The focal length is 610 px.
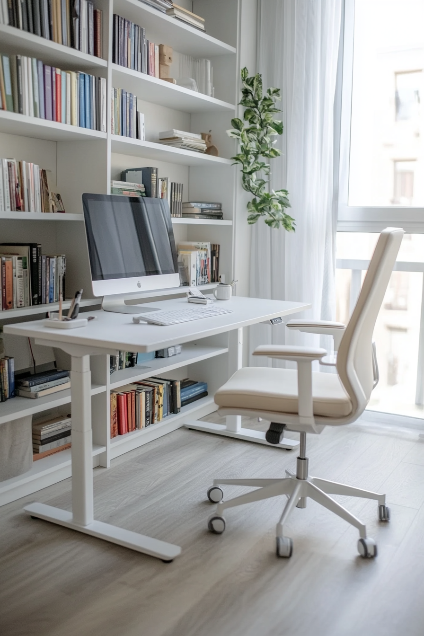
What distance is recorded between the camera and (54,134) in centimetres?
246

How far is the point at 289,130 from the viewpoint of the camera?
3471 millimetres

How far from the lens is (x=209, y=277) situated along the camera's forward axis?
11.3 ft

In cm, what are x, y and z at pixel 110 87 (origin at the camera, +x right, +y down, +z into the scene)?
(-43, -97, 255)

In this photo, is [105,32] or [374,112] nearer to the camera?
[105,32]

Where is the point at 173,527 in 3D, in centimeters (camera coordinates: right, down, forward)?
(-14, 75, 217)

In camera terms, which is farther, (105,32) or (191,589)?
(105,32)

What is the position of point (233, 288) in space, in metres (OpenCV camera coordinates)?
(0.12, -0.17, 3.52)

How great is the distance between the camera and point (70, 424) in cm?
268

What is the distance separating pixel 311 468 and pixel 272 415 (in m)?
0.89

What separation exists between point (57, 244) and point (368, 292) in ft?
4.82

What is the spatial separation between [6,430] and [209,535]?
2.80ft

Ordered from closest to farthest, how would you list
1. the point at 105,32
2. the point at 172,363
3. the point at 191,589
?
the point at 191,589, the point at 105,32, the point at 172,363

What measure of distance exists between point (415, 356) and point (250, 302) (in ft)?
4.01

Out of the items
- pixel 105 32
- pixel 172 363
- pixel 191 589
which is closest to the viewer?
pixel 191 589

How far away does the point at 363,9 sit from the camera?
3383 mm

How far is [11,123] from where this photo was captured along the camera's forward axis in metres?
2.22

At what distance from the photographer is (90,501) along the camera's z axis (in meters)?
2.11

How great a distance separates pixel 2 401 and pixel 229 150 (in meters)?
1.93

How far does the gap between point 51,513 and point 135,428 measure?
2.64 ft

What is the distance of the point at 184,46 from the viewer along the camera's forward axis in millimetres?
3299

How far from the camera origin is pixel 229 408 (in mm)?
2041

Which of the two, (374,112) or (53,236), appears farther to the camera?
(374,112)
